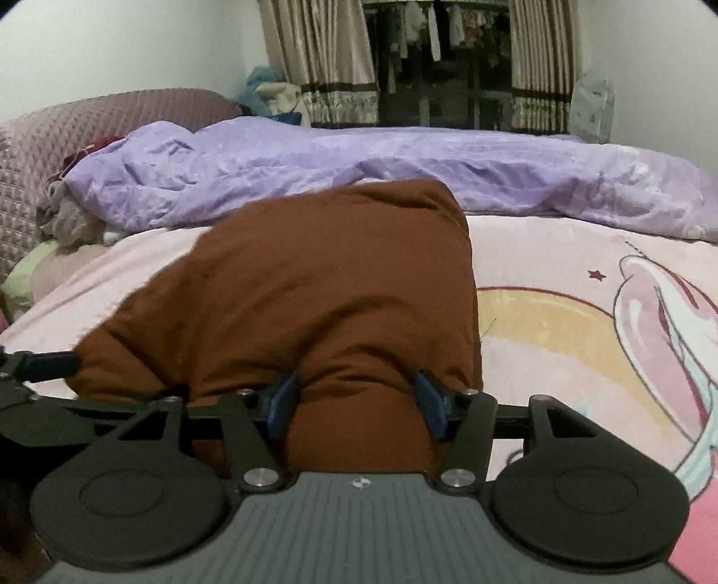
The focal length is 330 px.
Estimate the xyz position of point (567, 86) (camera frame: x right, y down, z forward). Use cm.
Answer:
(151.7, -158.1, 176.1)

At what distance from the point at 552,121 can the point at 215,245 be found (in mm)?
2608

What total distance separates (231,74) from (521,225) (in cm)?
259.6

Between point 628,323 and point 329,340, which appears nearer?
point 329,340

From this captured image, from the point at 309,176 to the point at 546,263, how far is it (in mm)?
422

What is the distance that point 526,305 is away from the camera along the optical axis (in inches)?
11.63

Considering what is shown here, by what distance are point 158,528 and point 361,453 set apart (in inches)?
3.06

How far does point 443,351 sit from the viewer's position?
14.6 cm

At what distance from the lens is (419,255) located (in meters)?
0.20

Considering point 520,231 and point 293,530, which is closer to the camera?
point 293,530

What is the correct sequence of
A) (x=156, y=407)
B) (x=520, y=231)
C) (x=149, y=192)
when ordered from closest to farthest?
(x=156, y=407) < (x=520, y=231) < (x=149, y=192)

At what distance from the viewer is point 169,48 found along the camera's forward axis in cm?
139.5

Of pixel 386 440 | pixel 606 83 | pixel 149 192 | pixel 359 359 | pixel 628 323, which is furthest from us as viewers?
pixel 606 83

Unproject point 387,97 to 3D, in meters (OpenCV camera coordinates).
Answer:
(0.242, -1.967, 2.842)

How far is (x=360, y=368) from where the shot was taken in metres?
0.13

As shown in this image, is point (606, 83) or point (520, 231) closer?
point (520, 231)

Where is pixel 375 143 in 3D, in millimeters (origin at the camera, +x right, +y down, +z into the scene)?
(32, -377, 749)

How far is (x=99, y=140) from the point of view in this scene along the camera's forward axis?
0.81 m

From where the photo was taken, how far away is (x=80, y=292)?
388 millimetres

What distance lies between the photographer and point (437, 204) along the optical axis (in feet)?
0.88

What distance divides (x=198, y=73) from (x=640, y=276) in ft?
8.35

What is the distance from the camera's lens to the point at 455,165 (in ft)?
1.78

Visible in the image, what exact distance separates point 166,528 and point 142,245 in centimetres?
62.8
